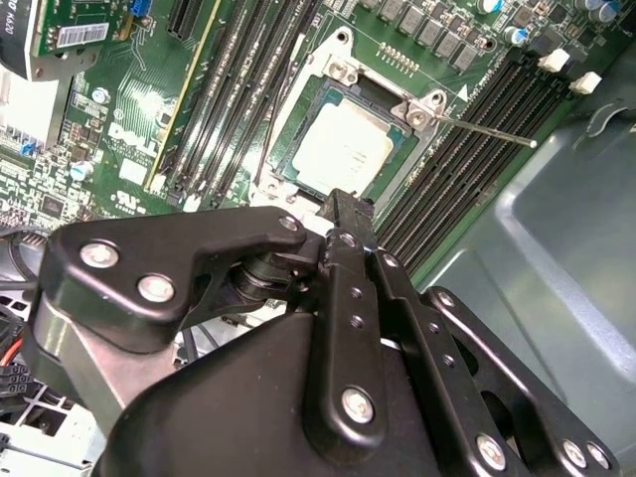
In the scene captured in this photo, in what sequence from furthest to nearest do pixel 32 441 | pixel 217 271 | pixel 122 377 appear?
pixel 32 441 > pixel 217 271 > pixel 122 377

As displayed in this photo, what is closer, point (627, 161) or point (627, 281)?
point (627, 281)

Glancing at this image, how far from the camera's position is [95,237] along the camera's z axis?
73 mm

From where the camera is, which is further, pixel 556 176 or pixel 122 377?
pixel 556 176

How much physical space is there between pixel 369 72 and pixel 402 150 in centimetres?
4.7

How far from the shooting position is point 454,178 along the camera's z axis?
21.9 cm

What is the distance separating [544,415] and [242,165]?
17.6 cm

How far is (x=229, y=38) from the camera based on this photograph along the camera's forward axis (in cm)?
18.1

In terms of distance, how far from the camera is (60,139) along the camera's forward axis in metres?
0.21

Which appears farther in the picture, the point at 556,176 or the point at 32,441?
the point at 32,441

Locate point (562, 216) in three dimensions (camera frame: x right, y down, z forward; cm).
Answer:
(11.6, -1.0, 18.3)

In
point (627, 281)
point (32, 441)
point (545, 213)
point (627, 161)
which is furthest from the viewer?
point (32, 441)

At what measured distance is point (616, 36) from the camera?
0.18 meters

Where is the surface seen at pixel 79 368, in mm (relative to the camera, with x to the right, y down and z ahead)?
(-40, 23, 66)

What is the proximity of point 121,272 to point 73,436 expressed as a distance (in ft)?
0.72

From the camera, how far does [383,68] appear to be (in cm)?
19.0

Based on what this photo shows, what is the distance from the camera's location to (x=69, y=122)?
205 mm

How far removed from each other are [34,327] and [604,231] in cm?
19.3

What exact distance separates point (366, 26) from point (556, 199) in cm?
12.4

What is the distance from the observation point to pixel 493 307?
191 millimetres

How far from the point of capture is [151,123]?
0.20 m

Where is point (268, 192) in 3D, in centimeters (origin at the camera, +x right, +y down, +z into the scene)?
(-2.6, -2.4, 21.7)

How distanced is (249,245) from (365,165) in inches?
4.83
